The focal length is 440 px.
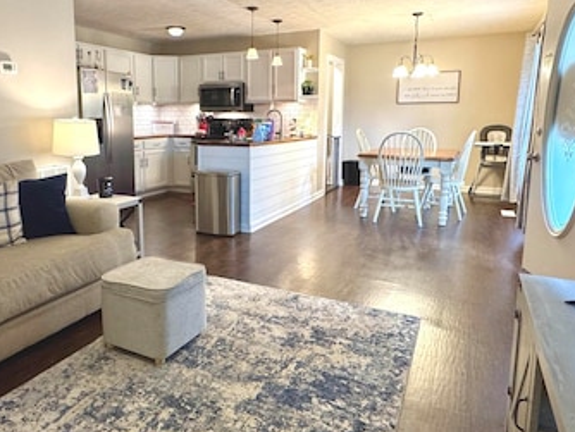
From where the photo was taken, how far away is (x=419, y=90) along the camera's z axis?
710cm

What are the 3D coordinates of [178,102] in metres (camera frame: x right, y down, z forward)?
(-1.76, -1.80, 6.66)

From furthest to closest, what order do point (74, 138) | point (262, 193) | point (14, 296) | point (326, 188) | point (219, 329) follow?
point (326, 188), point (262, 193), point (74, 138), point (219, 329), point (14, 296)

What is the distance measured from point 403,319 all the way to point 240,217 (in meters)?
2.25

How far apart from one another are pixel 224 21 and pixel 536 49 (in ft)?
11.2

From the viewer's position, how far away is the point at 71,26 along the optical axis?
3.26 meters

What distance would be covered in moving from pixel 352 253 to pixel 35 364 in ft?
8.63

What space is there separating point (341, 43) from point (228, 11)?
2802mm

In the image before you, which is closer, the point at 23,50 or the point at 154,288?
the point at 154,288

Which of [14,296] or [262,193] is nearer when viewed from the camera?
[14,296]

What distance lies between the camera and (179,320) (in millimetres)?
2164

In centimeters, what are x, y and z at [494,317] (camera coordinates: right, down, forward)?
(119, 58, 290)

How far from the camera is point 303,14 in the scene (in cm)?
489

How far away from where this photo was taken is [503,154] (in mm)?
6656

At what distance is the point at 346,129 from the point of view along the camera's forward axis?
761cm

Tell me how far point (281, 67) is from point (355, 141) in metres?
2.24

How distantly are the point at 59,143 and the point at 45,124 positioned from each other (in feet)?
0.98

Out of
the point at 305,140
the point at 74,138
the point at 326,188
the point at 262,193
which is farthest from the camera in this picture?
the point at 326,188

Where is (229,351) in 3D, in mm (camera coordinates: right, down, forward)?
(-314, 674, 2270)

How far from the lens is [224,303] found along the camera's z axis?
9.21ft

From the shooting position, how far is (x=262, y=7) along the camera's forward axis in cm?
453

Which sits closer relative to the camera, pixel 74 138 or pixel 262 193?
pixel 74 138

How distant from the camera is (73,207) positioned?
105 inches
